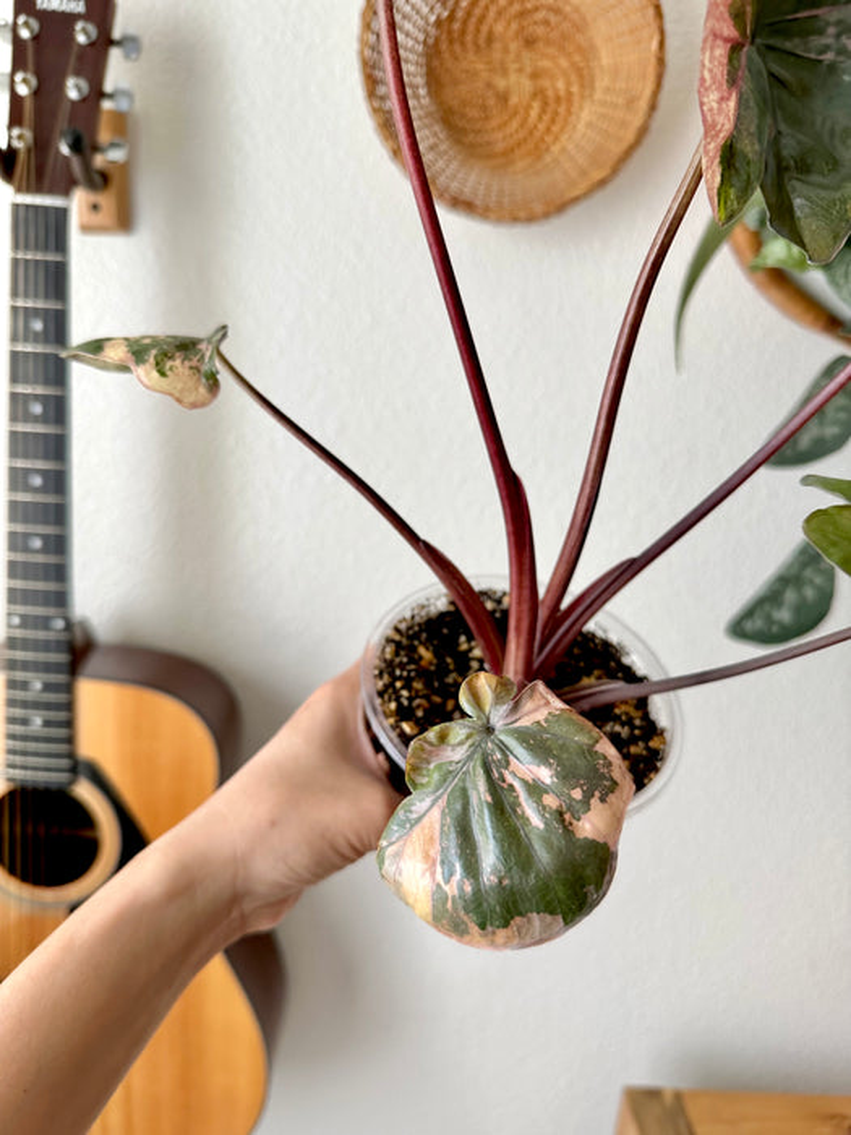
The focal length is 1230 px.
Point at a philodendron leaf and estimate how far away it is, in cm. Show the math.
Pixel: (508, 819)
Edge pixels: (462, 939), (553, 696)
Apparent span = sqrt((553 - 462)^2 + (939 - 696)^2) = 259 px
True span: about 8.2 cm
Distance = focal length * true span / apparent span = 1230 * 8.2 / 259 = 38.9 cm
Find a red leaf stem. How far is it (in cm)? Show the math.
Pixel: (613, 396)
Edge pixels: (545, 634), (696, 153)
Apparent span = sqrt((696 - 545)^2 + (634 - 153)^2) = 504 px
True span: about 19.7 cm
Distance = focal length * true span / apparent span = 1230 * 19.7 / 504 = 48.1 cm
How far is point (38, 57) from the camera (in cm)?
63.7
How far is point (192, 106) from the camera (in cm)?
71.0
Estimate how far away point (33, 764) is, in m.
0.719
